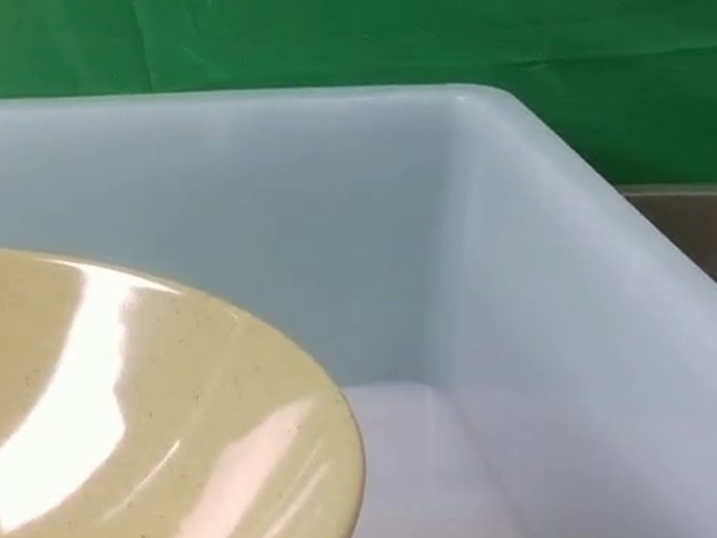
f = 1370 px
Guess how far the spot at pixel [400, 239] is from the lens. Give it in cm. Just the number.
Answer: 69.4
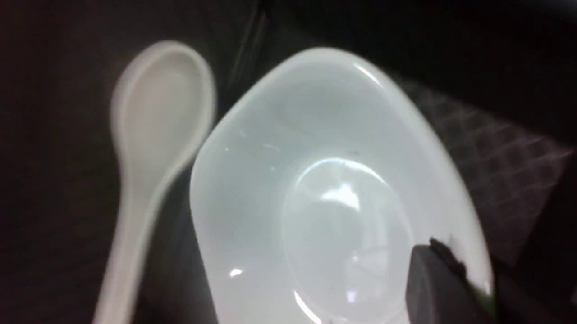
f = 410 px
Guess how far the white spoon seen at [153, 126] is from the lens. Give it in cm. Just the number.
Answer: 20.1
